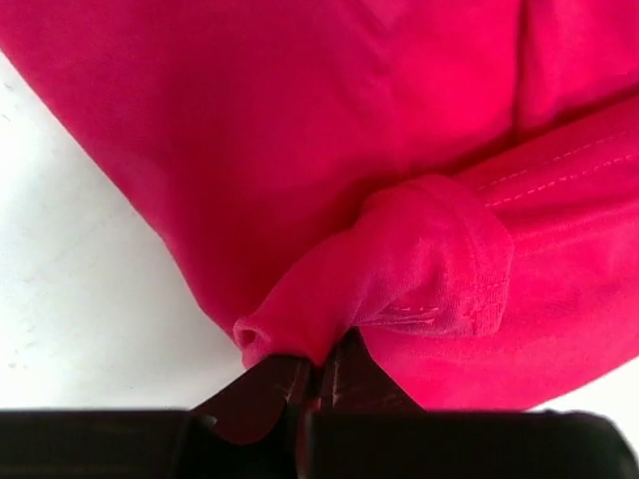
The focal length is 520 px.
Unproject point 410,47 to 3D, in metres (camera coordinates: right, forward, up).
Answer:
(0.023, 0.133, 0.049)

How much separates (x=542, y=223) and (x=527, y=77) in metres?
0.04

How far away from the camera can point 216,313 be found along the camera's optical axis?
151 mm

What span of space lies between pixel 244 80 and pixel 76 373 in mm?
109

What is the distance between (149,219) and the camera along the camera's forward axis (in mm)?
137

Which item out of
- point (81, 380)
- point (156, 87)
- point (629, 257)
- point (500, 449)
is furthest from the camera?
point (629, 257)

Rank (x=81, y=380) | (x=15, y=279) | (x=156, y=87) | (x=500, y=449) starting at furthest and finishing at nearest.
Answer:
(x=81, y=380) > (x=15, y=279) > (x=156, y=87) > (x=500, y=449)

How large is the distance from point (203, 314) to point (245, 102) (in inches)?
2.88

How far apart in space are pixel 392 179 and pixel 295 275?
4.3 cm

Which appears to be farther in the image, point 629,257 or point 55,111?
point 629,257

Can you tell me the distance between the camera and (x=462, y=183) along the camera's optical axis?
146 millimetres

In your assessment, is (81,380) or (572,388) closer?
(81,380)

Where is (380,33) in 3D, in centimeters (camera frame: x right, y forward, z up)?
(1.5, 12.8, 5.1)

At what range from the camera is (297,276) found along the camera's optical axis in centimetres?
12.4

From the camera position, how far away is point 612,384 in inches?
10.55

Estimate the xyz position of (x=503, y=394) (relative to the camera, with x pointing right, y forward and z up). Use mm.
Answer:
(78, 209, -65)

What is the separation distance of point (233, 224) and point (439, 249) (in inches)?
2.16

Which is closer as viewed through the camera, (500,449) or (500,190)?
(500,449)

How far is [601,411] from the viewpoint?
11.14 inches

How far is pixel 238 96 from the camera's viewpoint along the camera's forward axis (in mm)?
126

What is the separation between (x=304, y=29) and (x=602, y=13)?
0.281 ft

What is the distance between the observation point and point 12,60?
112 millimetres

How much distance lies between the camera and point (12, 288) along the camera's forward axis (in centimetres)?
14.4
